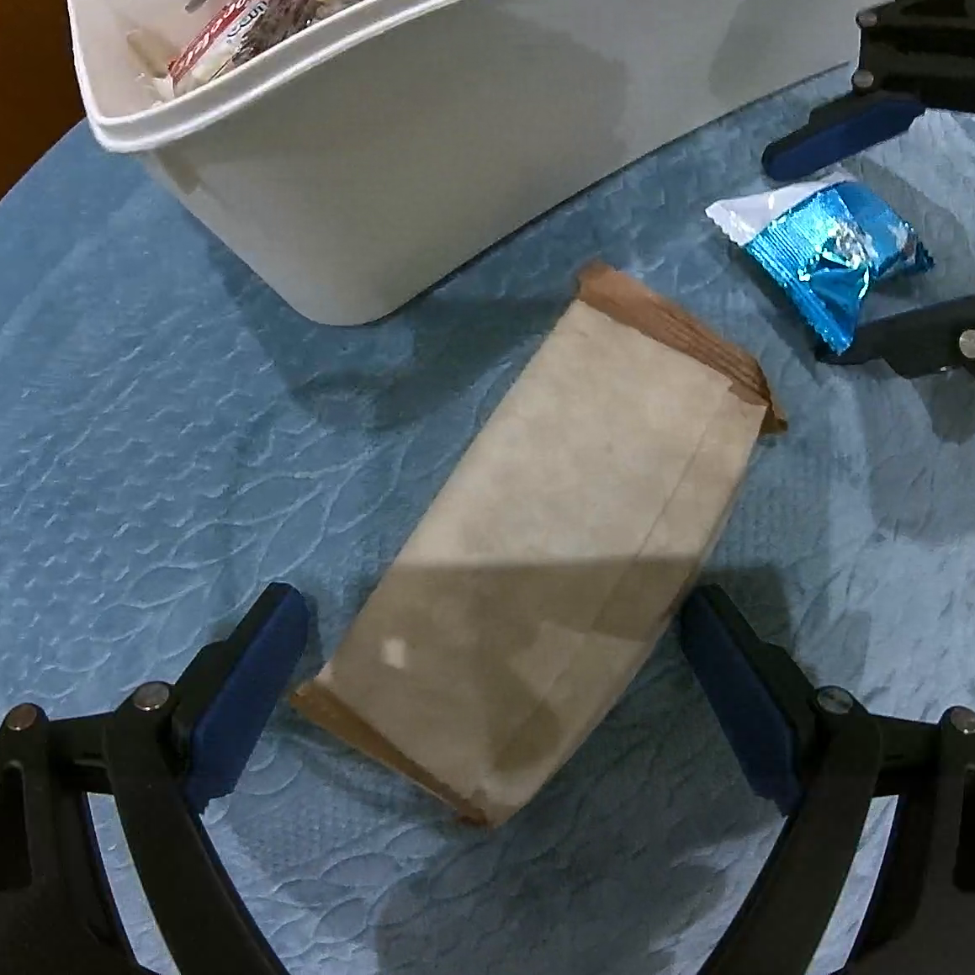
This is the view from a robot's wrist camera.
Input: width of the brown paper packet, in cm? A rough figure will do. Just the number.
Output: 6
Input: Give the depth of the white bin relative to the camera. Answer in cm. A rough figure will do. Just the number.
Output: 8
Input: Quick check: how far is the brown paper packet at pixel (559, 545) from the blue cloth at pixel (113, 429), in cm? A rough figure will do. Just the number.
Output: 14
